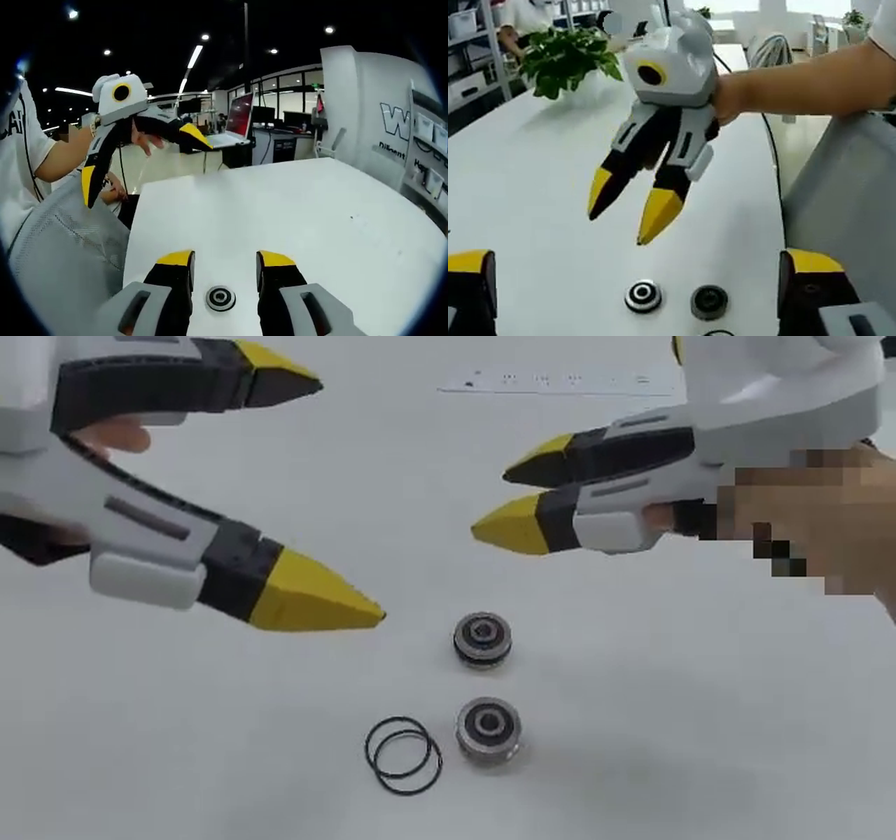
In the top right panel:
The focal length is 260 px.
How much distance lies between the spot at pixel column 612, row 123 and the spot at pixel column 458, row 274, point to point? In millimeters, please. Around 688 mm, point to point.
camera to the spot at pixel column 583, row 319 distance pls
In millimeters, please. Its depth is about 260 mm.
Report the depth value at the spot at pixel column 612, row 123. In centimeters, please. Maybe 73 cm.
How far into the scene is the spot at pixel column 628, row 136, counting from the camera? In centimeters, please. Close to 25 cm.
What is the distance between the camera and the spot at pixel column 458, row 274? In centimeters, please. 7 cm or so.
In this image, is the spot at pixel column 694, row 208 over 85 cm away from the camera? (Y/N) N.
